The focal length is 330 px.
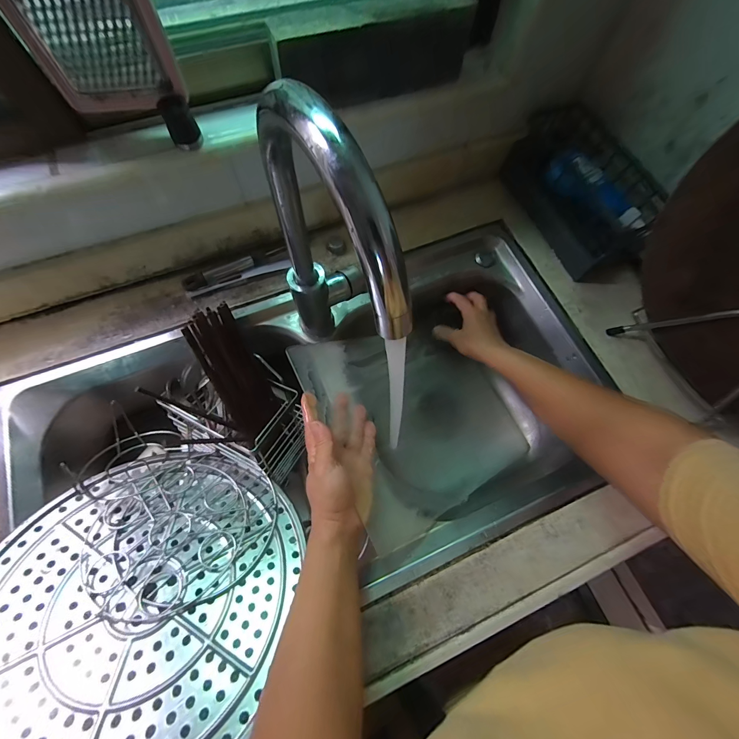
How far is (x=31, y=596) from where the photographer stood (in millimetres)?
337

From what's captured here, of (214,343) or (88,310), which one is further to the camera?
(88,310)

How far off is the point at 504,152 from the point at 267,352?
1.588ft

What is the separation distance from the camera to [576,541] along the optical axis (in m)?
0.38

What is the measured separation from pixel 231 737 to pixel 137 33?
0.62 meters

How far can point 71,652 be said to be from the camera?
31.1cm

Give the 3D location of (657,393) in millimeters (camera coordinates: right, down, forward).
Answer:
(385, 32, 446)

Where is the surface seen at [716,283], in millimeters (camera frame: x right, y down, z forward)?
(368, -91, 354)

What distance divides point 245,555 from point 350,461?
0.537 ft

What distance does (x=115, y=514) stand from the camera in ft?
1.32

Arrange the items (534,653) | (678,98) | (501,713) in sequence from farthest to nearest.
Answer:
(678,98)
(534,653)
(501,713)

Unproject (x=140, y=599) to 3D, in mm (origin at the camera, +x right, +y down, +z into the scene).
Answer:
(-235, 236, 343)

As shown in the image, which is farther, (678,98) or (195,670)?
(678,98)

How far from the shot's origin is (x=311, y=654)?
10.49 inches

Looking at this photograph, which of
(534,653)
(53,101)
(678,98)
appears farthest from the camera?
(678,98)

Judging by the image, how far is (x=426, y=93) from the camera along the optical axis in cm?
43.0

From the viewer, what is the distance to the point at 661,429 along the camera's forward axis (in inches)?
11.65

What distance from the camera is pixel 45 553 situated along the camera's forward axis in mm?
363

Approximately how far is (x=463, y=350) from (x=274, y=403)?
0.890ft

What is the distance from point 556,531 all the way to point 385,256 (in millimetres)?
385

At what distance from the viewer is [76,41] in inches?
11.58

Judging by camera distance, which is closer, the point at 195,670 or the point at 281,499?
the point at 195,670

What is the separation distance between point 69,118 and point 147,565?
48.0 centimetres
